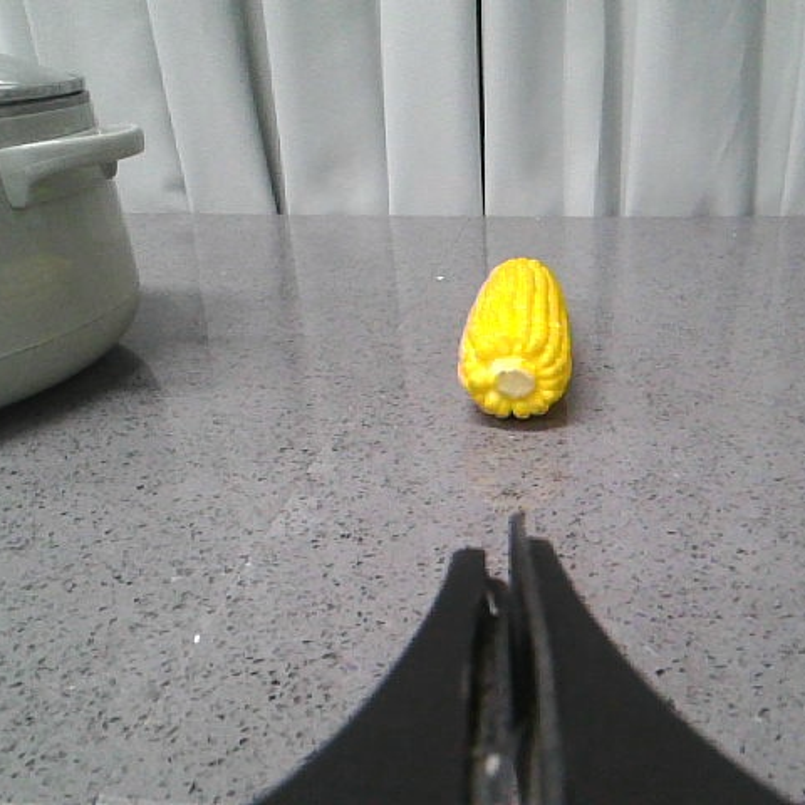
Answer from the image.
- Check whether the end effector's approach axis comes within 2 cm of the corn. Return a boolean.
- False
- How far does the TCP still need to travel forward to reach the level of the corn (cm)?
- 24.4 cm
